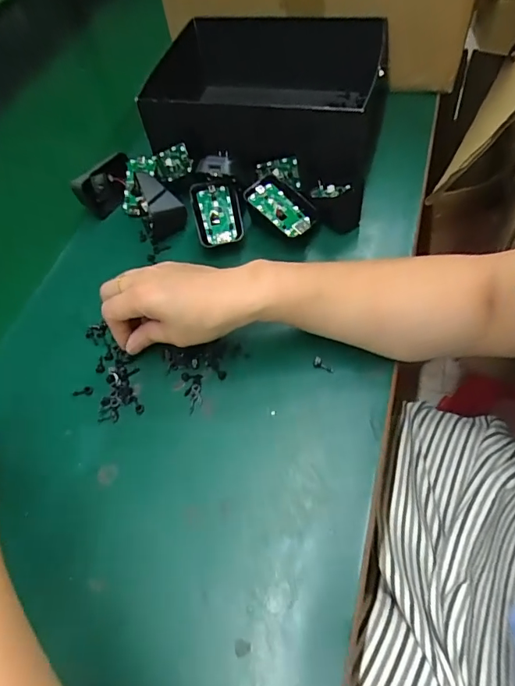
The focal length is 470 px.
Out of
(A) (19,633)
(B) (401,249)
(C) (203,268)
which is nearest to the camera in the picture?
(A) (19,633)

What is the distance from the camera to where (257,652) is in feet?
0.933

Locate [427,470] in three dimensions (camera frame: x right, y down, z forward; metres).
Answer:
(0.170, 0.128, 0.475)

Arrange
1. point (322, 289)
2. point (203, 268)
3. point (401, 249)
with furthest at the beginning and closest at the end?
1. point (401, 249)
2. point (203, 268)
3. point (322, 289)

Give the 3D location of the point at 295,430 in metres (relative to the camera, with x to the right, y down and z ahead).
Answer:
(0.029, 0.067, 0.365)

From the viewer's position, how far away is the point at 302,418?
14.53 inches

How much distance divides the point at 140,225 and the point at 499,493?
433mm

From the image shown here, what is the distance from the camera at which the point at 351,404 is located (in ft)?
1.213

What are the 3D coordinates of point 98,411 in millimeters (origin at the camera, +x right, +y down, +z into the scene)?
(-128, 56, 383)

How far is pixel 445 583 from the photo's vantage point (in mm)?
391

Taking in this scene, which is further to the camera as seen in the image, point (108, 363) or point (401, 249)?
point (401, 249)

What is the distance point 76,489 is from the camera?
1.152 ft

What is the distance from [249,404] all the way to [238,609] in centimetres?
14.3

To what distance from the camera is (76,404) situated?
1.279ft

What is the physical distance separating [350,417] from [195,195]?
0.861 ft

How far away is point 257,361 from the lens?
1.284 feet

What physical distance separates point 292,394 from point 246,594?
0.479ft

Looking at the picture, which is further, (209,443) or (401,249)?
(401,249)

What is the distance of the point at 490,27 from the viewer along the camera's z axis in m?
0.560

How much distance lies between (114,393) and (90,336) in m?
0.070

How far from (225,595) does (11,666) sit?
0.475ft

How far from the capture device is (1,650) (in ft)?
0.612

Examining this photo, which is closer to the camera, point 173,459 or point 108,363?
point 173,459
